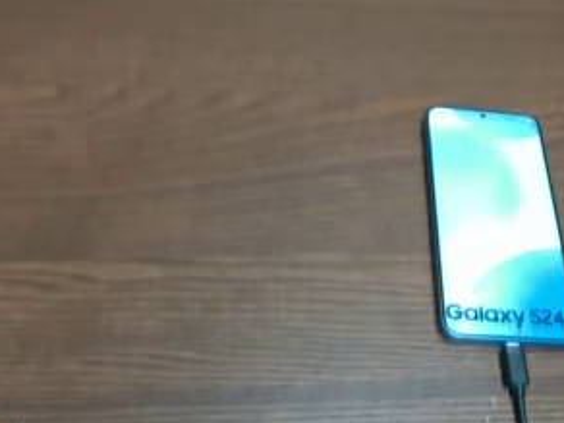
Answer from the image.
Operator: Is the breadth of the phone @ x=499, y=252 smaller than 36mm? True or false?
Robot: False.
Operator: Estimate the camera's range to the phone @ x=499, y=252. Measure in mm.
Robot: Around 351mm.
